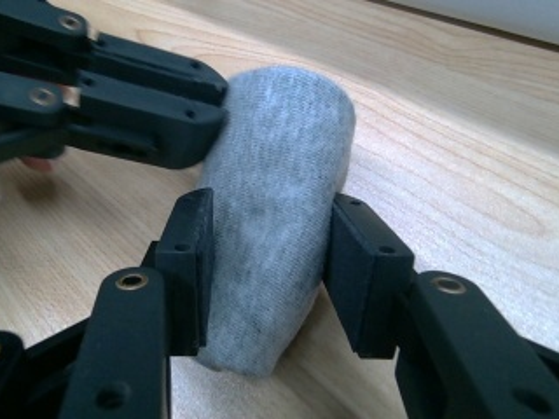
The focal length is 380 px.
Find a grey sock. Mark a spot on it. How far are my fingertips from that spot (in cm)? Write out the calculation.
Where the fingertips would meet: at (266, 231), depth ≈ 11.2 cm
Grey sock: at (273, 201), depth ≈ 8.3 cm
Ahead = object depth - fingertip depth = 8.3 - 11.2 = -2.9 cm
Right of the fingertips ≈ -0.1 cm
Down from the fingertips ≈ -0.8 cm
Straight-line distance = √(ahead² + right² + down²) = √((-2.9)² + (-0.1)² + (-0.8)²) = 3.0 cm
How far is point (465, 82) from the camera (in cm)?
14.0
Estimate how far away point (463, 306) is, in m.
0.059
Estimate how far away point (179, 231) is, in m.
0.073
